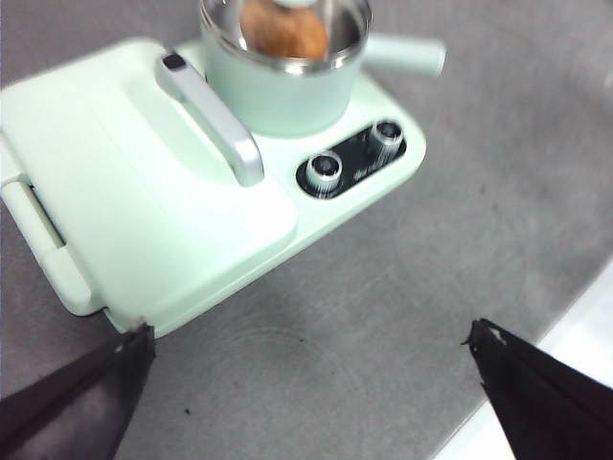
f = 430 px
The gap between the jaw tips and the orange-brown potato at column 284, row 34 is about 33.6cm.
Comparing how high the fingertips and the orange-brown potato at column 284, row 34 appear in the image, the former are lower.
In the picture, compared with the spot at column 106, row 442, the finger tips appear higher.
